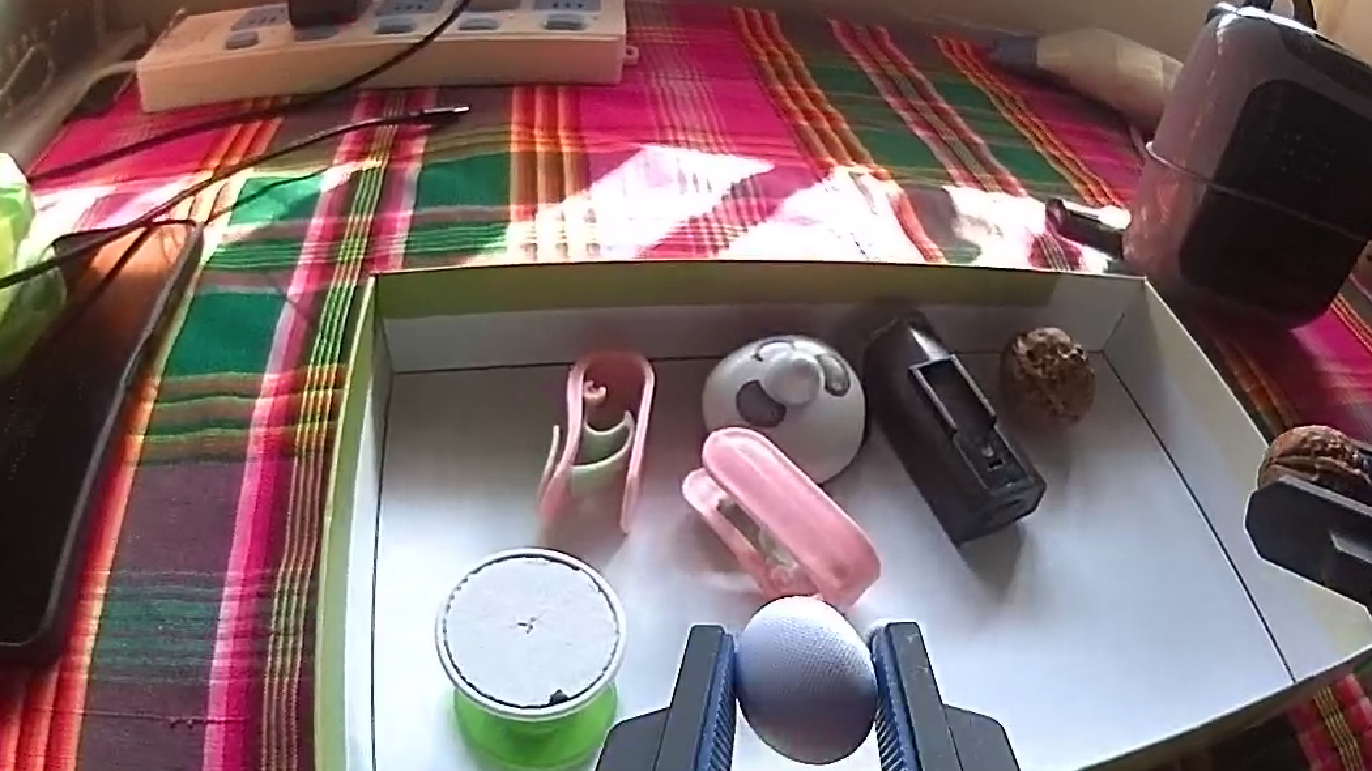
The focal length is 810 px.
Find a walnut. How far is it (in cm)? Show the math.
Position in the image: (1045, 373)
Edges: (1047, 327), (1047, 422)
Span in the image = 422 − 327 = 95 px
Real span ≈ 2.8 cm
Distance = focal length × real span ÷ span in the image = 810 × 2.8 ÷ 95 = 23.9 cm
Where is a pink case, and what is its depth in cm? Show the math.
Position in the image: (799, 544)
Edges: (703, 450), (852, 600)
Span in the image = √((852 − 703)² + (600 − 450)²) = 211 px
Real span ≈ 4.6 cm
Distance = focal length × real span ÷ span in the image = 810 × 4.6 ÷ 211 = 17.7 cm
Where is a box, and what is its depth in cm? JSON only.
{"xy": [1125, 626], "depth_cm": 20.0}
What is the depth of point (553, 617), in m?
0.133
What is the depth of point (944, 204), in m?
0.325
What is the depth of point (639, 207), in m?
0.278
